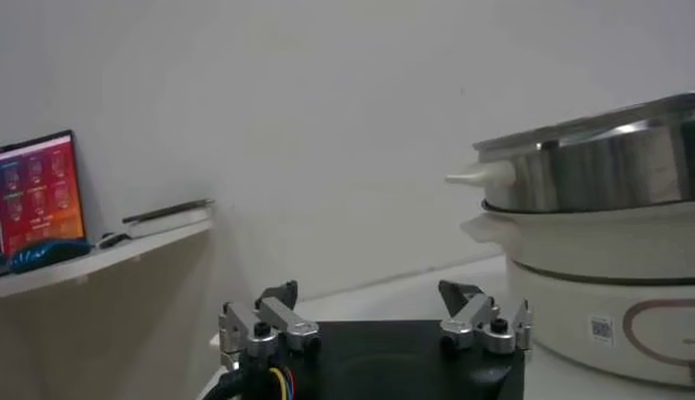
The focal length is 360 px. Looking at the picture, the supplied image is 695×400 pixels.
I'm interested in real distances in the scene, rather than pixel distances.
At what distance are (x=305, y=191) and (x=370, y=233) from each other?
0.151m

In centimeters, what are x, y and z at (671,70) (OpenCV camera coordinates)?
(59.2, -24.7, 65.0)

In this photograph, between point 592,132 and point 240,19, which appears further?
point 240,19

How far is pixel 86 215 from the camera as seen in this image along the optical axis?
726 millimetres

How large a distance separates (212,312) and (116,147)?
38.5 centimetres

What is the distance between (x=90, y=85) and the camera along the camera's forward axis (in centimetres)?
70.5

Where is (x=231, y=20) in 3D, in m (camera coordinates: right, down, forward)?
(-0.221, -0.354, 0.679)

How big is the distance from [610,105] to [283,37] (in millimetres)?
628

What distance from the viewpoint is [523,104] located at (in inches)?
26.25

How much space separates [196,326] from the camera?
29.22 inches

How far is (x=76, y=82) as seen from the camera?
2.316 ft

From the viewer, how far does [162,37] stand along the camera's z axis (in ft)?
2.262

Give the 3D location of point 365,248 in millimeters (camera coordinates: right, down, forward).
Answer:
(35, 83, 708)

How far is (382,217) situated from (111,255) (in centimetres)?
44.8

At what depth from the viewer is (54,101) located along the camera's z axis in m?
0.711

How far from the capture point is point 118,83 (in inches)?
27.63

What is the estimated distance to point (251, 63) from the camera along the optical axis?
685 millimetres

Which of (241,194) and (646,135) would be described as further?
(241,194)

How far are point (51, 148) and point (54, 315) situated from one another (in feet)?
1.154

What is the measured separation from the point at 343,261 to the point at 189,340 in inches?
14.48

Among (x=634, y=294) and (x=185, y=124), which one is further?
(x=185, y=124)
